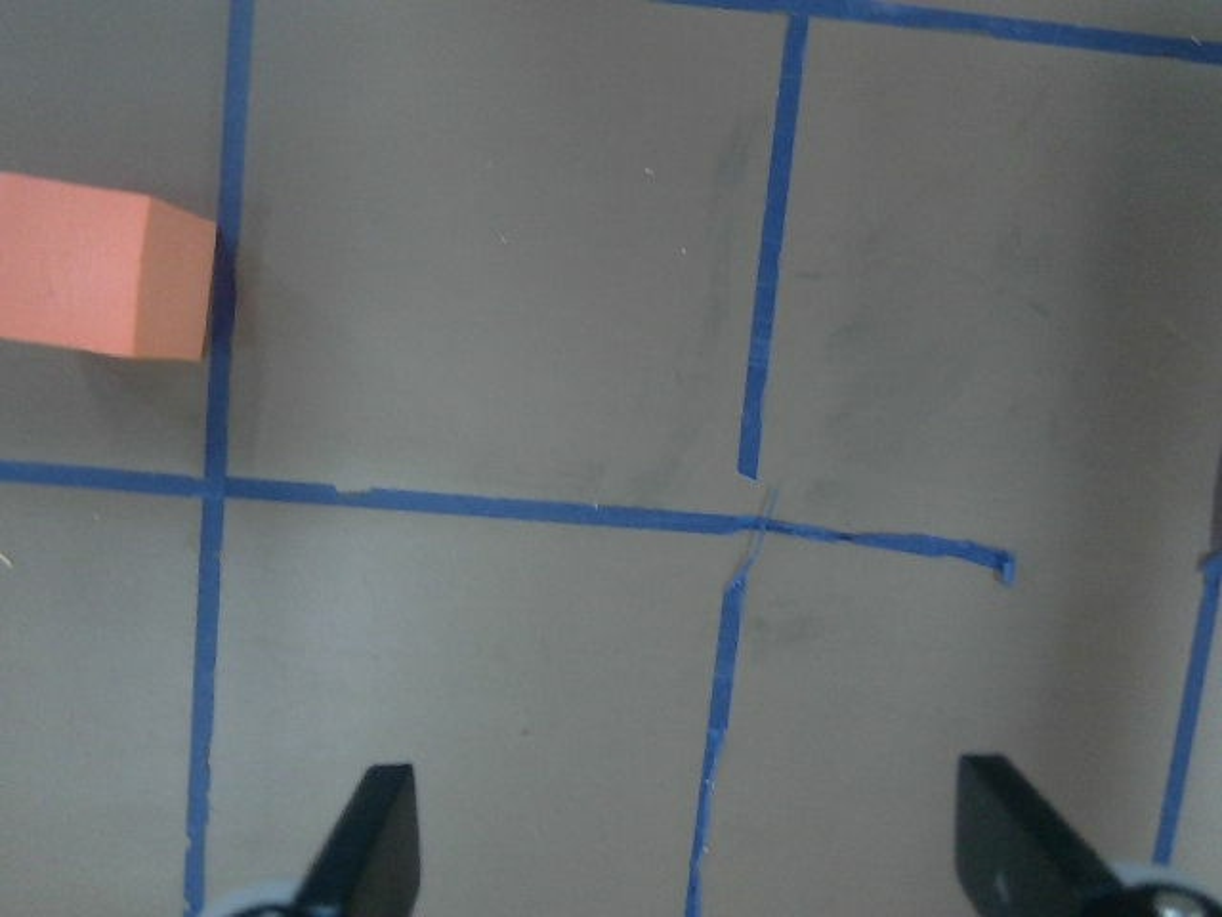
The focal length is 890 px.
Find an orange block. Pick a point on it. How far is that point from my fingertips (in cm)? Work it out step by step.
Where the fingertips would meet: at (681, 780), depth ≈ 16.0 cm
Orange block: at (104, 268), depth ≈ 32.9 cm
Ahead = object depth - fingertip depth = 32.9 - 16.0 = 16.9 cm
Right of the fingertips ≈ -20.2 cm
Down from the fingertips ≈ -13.0 cm
Total distance = sqrt(ahead^2 + right^2 + down^2) = sqrt(16.9^2 + (-20.2)^2 + (-13.0)^2) = 29.4 cm
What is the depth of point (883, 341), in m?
0.407
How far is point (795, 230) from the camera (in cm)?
39.9
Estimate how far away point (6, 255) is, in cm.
32.8
